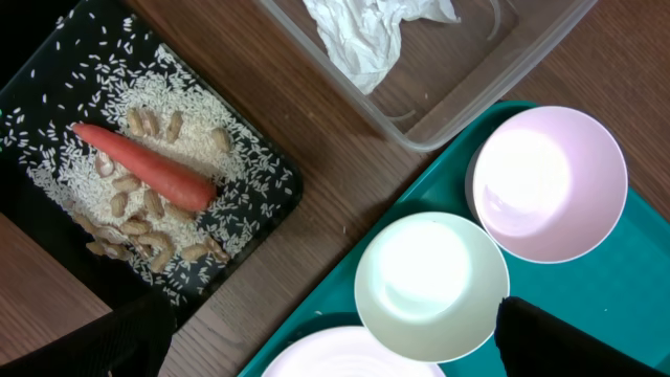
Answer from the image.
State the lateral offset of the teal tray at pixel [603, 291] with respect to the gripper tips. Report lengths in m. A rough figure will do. right: 0.24 m
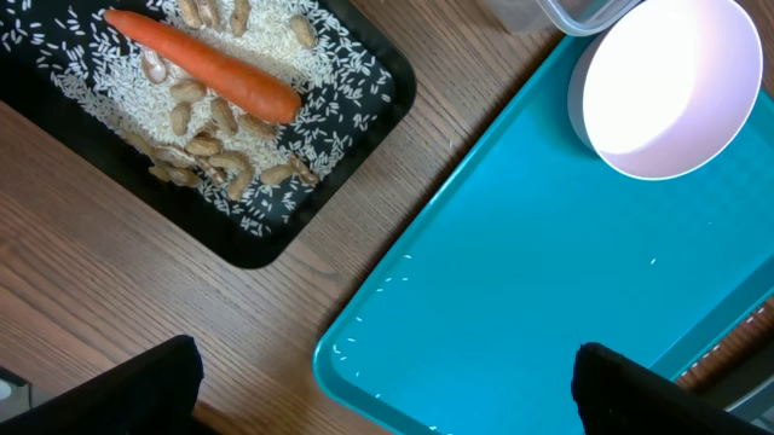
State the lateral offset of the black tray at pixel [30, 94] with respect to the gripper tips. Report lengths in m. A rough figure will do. left: 0.24 m
